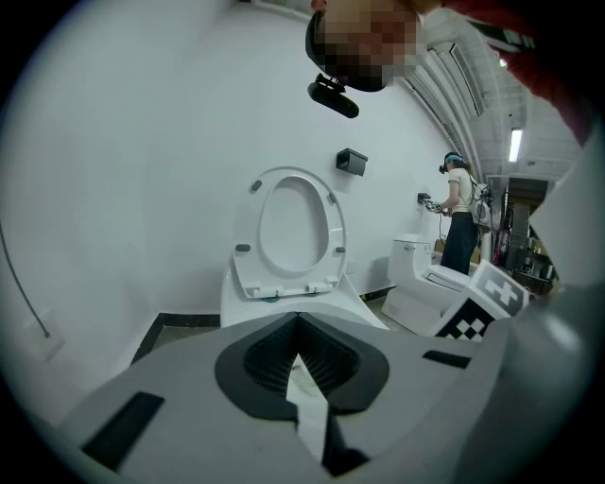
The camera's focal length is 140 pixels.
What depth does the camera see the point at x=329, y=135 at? about 74.4 cm
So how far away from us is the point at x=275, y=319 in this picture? about 9.6 cm
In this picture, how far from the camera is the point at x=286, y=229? about 43.0 cm
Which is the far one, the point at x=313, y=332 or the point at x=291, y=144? the point at x=291, y=144
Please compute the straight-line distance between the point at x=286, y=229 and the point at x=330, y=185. about 52.4 cm
